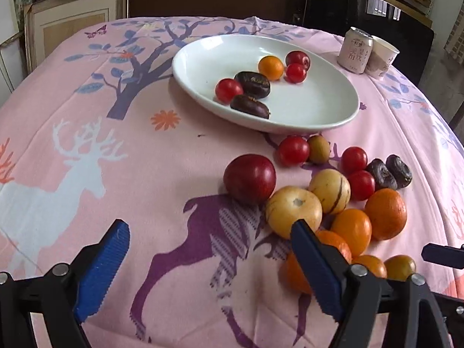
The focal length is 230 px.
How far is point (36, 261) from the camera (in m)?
0.135
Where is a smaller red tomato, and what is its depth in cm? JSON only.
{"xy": [354, 159], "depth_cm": 20.1}
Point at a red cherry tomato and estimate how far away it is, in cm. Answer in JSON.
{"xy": [293, 150], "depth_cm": 20.2}
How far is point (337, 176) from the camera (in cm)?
16.9
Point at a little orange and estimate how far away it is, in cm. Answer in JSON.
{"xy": [270, 65], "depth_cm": 29.0}
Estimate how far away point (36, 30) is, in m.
0.848
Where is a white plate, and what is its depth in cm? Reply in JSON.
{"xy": [326, 101], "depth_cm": 29.0}
